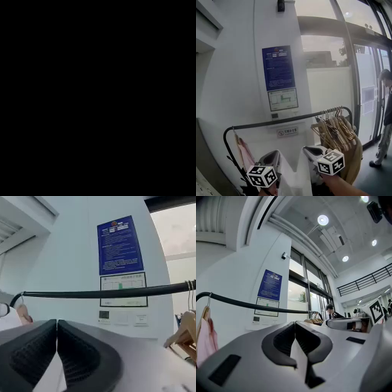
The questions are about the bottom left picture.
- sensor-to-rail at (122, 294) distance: 13.2 inches.
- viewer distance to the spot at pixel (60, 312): 35.7 inches.
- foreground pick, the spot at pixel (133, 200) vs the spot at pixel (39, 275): The spot at pixel (133, 200).
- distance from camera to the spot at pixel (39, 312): 39.4 inches.
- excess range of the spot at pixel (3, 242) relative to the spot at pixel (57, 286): 19.7 inches.
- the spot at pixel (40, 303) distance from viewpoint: 39.7 inches.
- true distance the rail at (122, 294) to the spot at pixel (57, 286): 29.8 inches.
